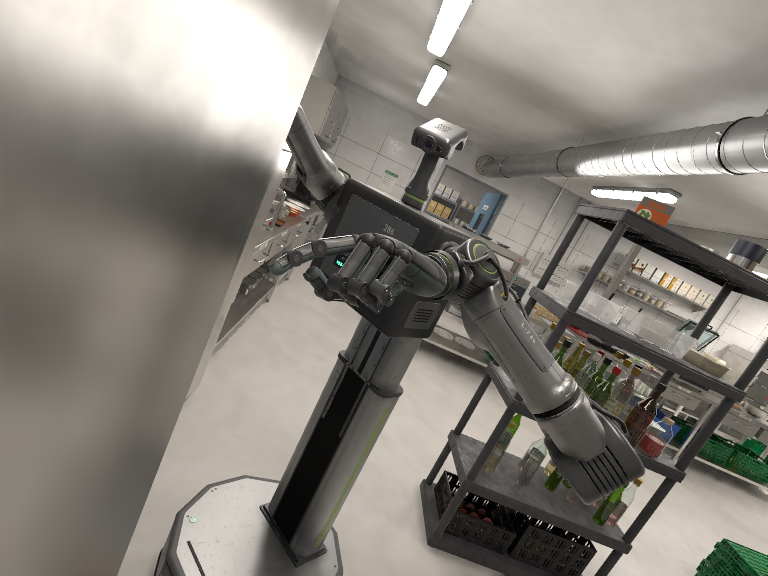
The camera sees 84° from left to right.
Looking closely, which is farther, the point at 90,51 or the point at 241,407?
the point at 241,407

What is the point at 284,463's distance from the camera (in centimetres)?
217.3

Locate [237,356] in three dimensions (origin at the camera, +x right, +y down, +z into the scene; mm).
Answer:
(-1008, 471, 2919)

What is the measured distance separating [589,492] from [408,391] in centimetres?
309.0

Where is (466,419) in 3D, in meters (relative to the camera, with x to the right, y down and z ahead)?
(0.453, 0.722, 2.330)

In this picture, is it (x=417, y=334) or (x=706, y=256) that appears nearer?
(x=417, y=334)

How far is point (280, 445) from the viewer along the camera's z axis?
228.4cm

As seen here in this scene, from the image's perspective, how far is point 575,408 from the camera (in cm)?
55.6

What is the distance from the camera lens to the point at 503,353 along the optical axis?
589mm

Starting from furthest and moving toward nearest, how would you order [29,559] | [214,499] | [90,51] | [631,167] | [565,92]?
[565,92]
[631,167]
[214,499]
[29,559]
[90,51]

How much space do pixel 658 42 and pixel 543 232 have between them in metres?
5.030

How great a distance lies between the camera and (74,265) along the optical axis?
0.399ft

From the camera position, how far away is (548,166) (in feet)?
13.186

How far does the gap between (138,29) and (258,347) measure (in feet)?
10.569

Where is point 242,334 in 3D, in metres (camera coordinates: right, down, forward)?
(-1.081, 0.355, 3.239)

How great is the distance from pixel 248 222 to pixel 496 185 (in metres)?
6.750

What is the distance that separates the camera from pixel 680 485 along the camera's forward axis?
4.420 metres

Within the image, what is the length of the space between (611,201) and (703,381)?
4.690m

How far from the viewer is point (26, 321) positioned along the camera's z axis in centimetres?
11.2

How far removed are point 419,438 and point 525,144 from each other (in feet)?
12.165

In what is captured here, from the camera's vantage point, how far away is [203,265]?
236 mm

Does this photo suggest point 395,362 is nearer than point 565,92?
Yes

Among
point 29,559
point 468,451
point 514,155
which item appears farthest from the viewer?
point 514,155
